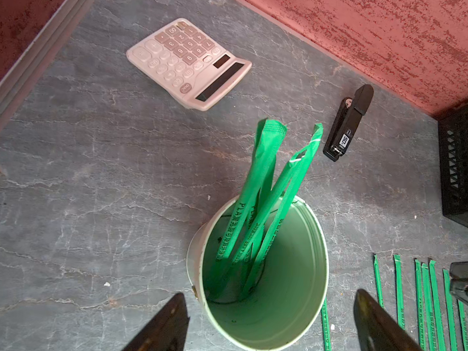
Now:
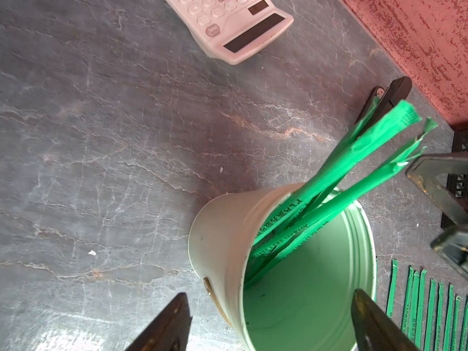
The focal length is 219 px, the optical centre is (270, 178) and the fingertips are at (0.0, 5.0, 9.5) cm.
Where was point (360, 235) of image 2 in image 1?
[313, 227]
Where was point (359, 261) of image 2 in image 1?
[317, 251]
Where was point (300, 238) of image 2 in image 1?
[267, 239]
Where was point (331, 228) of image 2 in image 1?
[294, 226]
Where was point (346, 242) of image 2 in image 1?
[307, 236]
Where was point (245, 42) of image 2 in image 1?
[213, 91]
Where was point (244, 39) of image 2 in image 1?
[211, 89]
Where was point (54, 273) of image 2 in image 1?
[78, 305]
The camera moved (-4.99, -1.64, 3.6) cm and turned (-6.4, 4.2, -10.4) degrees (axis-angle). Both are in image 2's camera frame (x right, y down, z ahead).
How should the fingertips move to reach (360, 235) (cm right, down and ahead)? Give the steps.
Same point in image 1: (313, 227)
Lens distortion: small
With the camera's turn undone = (313, 227) rotated by (6.4, -4.2, 10.4) degrees = (289, 207)
Parallax in x = 289 − 360 = -71 px
Pixels from centre = 289 − 270 = 19 px
Depth = (focal length × move right − pixels from centre × move ahead) / parallax = (219 × (-4.99) − 19 × 3.6) / (-71) = (-1092.81 − 68.4) / (-71) = -1161.21 / (-71) = 16.4 cm
Right of the camera ≈ 6.7 cm
Down from the camera ≈ 4.0 cm
From the fingertips = (right, down, depth) − fingertips = (6.7, 4.0, 16.4) − (0.0, 5.0, 9.5) = (6.7, -1.0, 6.9) cm
Is that point where the fingertips would close? no
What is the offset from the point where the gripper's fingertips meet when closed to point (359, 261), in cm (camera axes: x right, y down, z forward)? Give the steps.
Same point in image 1: (317, 251)
Lens distortion: small
With the camera's turn undone = (317, 251) rotated by (6.4, -4.2, 10.4) degrees = (288, 230)
Parallax in x = 288 − 359 = -71 px
Pixels from centre = 288 − 270 = 18 px
Depth = (focal length × move right − pixels from centre × move ahead) / parallax = (219 × (-4.99) − 18 × 3.6) / (-71) = (-1092.81 − 64.8) / (-71) = -1157.61 / (-71) = 16.3 cm
Right of the camera ≈ 6.6 cm
Down from the camera ≈ 5.8 cm
From the fingertips = (right, down, depth) − fingertips = (6.6, 5.8, 16.3) − (0.0, 5.0, 9.5) = (6.6, 0.8, 6.8) cm
Is that point where the fingertips would close? no
